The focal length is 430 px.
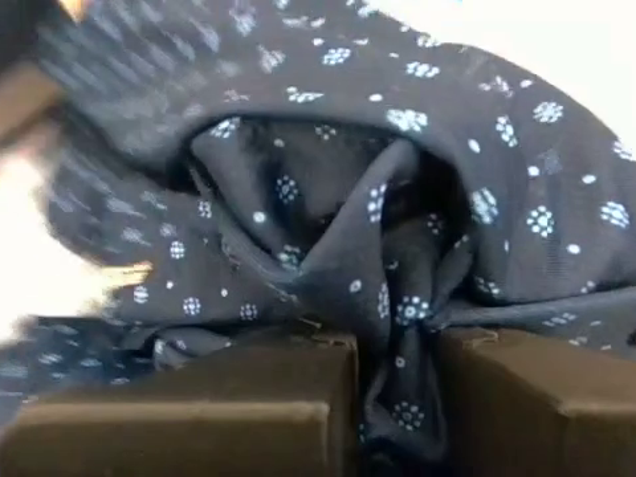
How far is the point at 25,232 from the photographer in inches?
8.45

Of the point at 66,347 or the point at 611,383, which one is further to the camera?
the point at 66,347

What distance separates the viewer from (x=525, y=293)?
0.102 m

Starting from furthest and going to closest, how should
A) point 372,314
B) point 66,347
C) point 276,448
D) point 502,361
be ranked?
point 66,347 > point 372,314 > point 502,361 > point 276,448

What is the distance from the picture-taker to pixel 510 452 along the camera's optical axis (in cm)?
6.0

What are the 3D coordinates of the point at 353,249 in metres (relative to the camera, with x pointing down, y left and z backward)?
(0.002, -0.008, -0.094)

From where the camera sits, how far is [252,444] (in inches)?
1.59

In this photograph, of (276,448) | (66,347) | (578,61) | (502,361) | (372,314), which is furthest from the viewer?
(578,61)

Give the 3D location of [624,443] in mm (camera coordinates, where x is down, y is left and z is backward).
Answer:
(21, -32, -43)

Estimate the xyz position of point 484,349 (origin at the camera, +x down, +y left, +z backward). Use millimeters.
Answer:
(19, -28, -72)

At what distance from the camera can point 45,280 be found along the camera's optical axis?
211mm

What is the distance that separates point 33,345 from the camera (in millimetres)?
203

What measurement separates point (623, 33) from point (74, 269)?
0.338 m

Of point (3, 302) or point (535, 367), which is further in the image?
point (3, 302)

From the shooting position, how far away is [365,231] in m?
0.094

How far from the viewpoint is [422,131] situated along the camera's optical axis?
0.103 m

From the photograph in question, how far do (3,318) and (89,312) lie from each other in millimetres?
39

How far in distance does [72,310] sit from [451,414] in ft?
0.618

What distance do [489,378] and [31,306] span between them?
0.217 metres

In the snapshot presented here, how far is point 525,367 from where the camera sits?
60 mm

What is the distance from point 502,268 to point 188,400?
8.3cm

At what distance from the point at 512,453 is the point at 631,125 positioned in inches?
10.44

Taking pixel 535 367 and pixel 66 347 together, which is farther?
pixel 66 347
